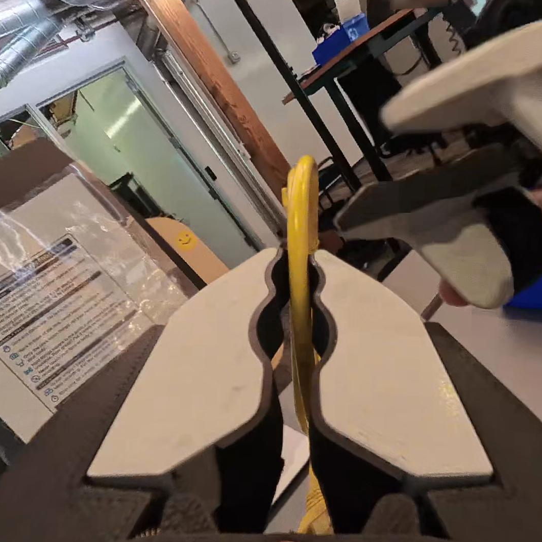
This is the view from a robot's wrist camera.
The spot at pixel column 410, row 389 further away than the spot at pixel column 78, row 338? (Y/N) N
does the spot at pixel column 368, row 267 sit further than 1000 mm away from the lens
(Y/N) Y
Say which is more distant from the camera: the spot at pixel column 335, row 43 or the spot at pixel column 174, row 241. The spot at pixel column 335, row 43 is further.
what depth is the spot at pixel column 109, row 269 at Around 465 mm.
